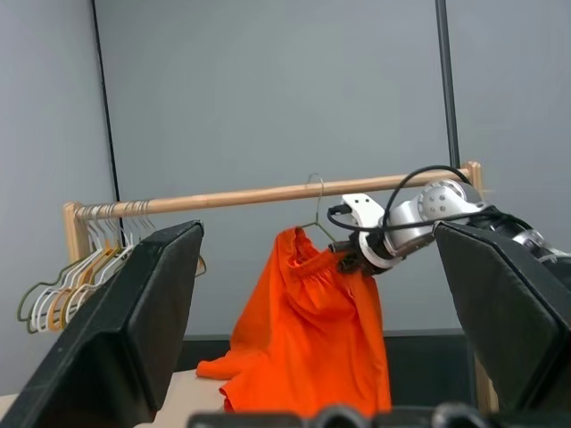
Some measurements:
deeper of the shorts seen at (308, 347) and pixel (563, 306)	shorts seen at (308, 347)
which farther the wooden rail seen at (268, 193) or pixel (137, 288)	wooden rail seen at (268, 193)
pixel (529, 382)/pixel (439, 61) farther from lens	pixel (439, 61)
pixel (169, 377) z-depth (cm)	8
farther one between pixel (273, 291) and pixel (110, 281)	pixel (273, 291)
